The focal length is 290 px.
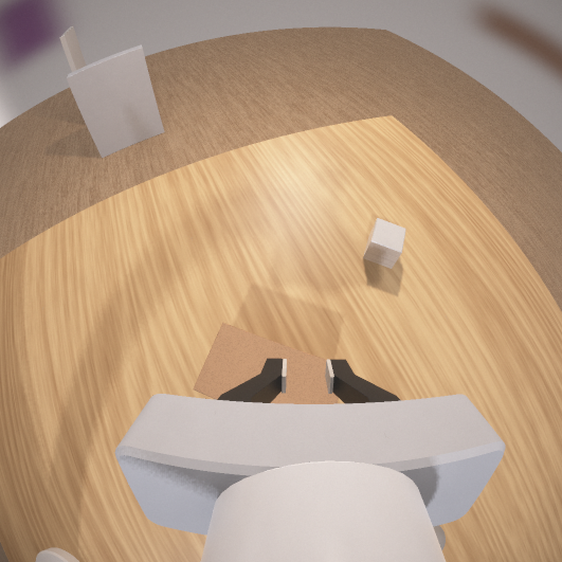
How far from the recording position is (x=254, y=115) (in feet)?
6.668

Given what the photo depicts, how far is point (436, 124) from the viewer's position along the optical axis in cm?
214.2

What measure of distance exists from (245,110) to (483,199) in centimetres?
194.9

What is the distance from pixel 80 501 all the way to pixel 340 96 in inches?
113.70

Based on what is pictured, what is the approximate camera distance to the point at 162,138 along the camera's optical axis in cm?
190.7

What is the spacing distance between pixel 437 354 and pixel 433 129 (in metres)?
2.527

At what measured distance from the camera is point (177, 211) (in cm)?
42.3

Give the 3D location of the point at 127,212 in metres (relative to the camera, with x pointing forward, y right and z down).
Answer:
(0.423, -0.249, -0.111)

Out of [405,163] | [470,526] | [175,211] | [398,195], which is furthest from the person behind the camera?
[405,163]

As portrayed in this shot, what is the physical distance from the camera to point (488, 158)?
197.6cm

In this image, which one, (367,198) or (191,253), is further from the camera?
(367,198)

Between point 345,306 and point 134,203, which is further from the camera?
point 134,203

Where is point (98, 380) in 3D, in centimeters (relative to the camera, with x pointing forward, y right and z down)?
(30.2, -22.7, 12.4)

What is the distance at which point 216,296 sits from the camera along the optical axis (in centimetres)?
35.9

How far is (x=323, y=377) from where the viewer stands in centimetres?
23.2

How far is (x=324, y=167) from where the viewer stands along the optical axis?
473mm

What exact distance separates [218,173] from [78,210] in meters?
1.690
